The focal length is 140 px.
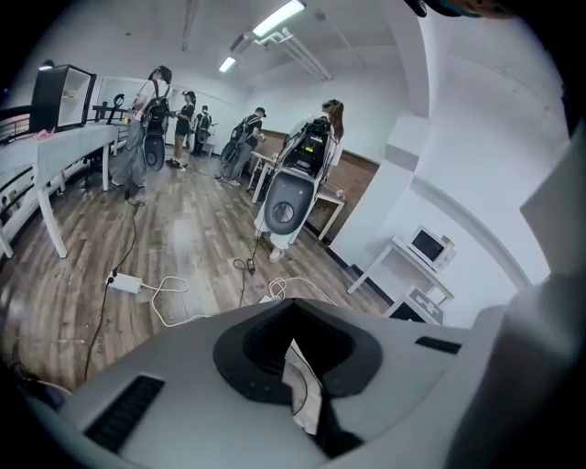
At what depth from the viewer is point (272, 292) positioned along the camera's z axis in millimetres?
1024

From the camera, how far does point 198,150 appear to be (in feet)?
12.007

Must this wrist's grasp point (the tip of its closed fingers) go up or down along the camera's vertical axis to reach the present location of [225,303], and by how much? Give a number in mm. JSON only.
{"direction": "down", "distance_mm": 408}

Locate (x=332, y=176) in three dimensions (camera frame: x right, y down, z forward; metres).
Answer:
(0.680, -0.911, 2.107)

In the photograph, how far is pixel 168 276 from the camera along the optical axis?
0.715 metres

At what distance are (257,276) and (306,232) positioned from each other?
1.362m

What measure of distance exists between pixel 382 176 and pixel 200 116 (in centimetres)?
512.8

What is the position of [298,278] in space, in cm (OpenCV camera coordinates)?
(7.6, 44.9, 128.2)

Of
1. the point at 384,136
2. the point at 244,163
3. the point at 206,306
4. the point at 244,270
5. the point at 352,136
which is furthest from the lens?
the point at 244,163

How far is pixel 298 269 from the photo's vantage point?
1.400 meters

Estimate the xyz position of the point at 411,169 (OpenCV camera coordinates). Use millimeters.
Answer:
(1352, -700, 1180)

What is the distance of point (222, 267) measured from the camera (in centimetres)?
101.0

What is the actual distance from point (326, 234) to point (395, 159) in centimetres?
145.0

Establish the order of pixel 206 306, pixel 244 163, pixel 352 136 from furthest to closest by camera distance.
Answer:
pixel 244 163, pixel 352 136, pixel 206 306

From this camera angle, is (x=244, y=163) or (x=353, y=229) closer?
(x=353, y=229)

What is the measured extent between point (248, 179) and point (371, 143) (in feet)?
9.679

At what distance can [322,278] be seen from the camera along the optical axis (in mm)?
1430

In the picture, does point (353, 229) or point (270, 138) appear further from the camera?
point (270, 138)

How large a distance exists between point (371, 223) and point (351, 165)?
0.937 meters

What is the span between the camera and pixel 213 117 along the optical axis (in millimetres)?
3424

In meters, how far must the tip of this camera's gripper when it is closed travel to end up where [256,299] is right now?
0.946

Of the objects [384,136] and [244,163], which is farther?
[244,163]

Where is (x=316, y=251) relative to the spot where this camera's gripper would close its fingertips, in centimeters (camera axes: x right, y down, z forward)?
(34.2, 21.3, 177.0)

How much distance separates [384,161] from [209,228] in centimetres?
216.8

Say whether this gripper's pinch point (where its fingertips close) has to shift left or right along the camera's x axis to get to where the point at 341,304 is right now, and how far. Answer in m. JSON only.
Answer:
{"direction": "right", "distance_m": 0.486}

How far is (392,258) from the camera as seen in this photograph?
1.494m

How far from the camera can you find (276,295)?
101.4cm
